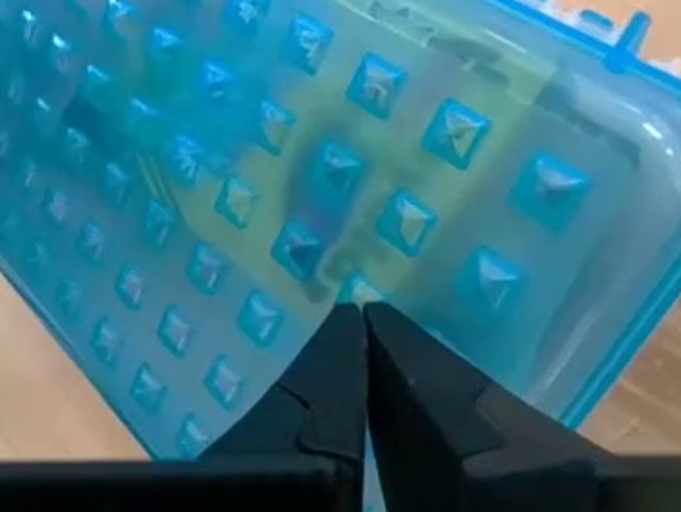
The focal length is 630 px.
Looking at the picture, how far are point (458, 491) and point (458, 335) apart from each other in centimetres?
5.8

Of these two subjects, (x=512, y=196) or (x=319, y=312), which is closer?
(x=512, y=196)

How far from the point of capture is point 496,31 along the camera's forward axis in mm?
113

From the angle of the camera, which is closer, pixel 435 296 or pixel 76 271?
pixel 435 296

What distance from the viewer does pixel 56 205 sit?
17.0 cm

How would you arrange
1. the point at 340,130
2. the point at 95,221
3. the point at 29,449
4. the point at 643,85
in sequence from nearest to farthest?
the point at 643,85 < the point at 340,130 < the point at 95,221 < the point at 29,449

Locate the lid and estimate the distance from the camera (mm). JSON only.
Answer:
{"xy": [321, 163], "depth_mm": 128}

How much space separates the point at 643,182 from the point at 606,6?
0.210ft

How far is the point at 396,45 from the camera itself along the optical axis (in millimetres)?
120

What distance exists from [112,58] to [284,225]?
6.6 centimetres

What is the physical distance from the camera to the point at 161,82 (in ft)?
0.48

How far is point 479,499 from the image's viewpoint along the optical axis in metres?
0.06

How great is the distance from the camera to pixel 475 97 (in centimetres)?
11.4

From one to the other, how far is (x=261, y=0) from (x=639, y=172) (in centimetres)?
8.3

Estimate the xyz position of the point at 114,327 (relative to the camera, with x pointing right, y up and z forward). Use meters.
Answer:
(-0.059, -0.018, 0.162)

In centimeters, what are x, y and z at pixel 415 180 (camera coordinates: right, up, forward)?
(1.4, 1.4, 11.9)

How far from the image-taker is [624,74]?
10.7 cm

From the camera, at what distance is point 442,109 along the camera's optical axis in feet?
0.38
